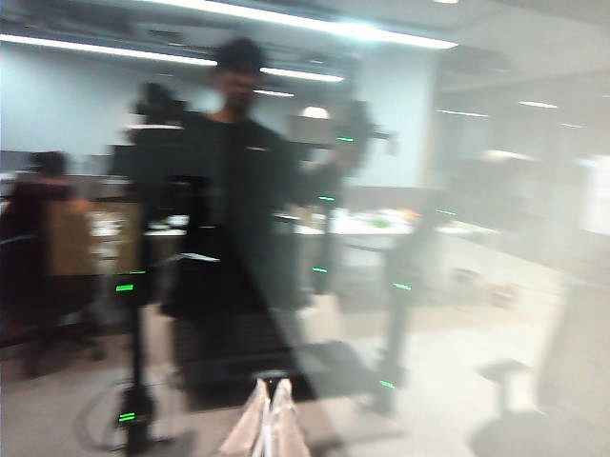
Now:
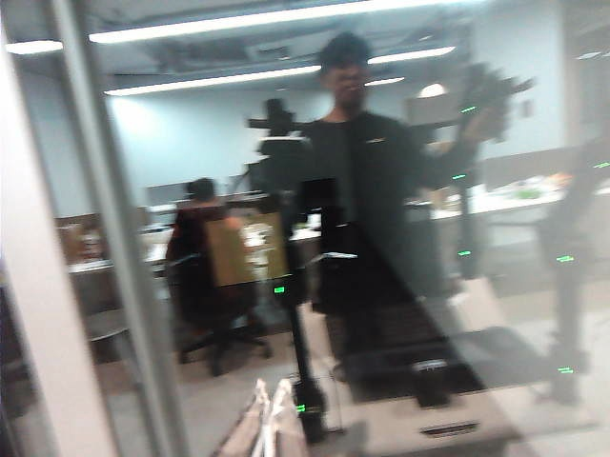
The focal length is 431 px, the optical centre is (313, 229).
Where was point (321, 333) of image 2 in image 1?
[166, 337]
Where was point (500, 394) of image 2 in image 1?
[330, 404]
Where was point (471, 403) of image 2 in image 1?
[303, 412]
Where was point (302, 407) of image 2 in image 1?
[131, 415]
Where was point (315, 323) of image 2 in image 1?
[160, 326]
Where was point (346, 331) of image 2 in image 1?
[193, 336]
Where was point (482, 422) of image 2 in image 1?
[310, 430]
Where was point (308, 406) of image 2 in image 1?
[136, 413]
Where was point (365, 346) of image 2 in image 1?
[210, 352]
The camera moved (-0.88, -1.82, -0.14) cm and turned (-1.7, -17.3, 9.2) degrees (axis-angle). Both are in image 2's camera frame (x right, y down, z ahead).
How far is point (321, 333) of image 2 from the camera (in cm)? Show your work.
In image 1: (166, 337)
Lens distortion: small
Corrected for the turn = (166, 337) rotated by (1.7, 17.3, -9.2) degrees = (318, 329)
Parallax in y = 329 - 333 = -4 px, too small to triangulate
Depth ≈ 146.8 cm
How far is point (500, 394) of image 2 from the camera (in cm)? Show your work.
In image 1: (330, 404)
Lens distortion: small
Corrected for the turn = (330, 404) rotated by (1.7, 17.3, -9.2) degrees = (494, 385)
Parallax in y = 385 - 394 = -9 px, too small to triangulate
Depth ≈ 111.3 cm
